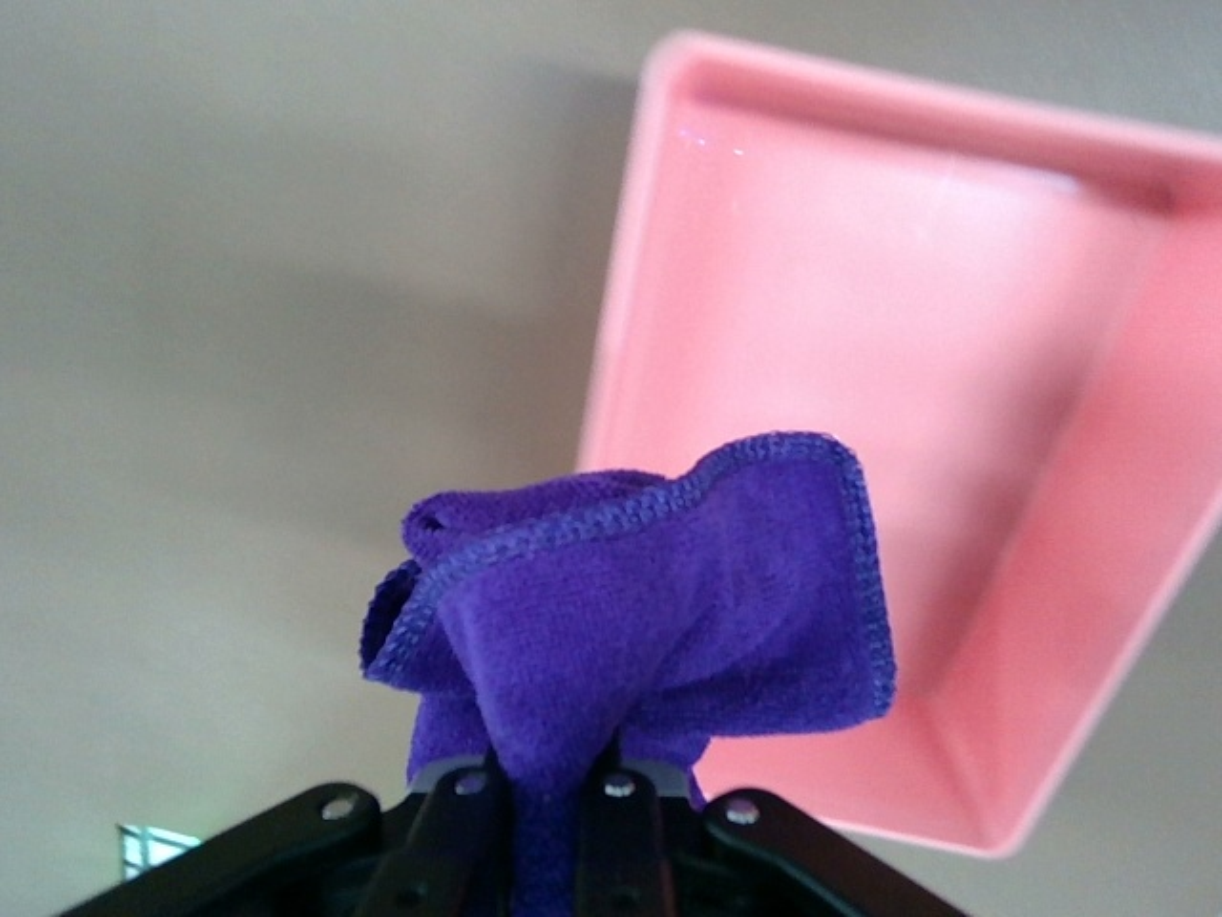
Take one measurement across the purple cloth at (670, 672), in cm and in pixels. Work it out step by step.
Physical span ≈ 9.7 cm
Opposite edges: (418, 718), (888, 633)
Apparent span = √((888 - 418)² + (718 - 633)²) = 478 px
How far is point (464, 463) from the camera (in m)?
0.406
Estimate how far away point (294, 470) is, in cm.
41.9
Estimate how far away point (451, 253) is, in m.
0.357
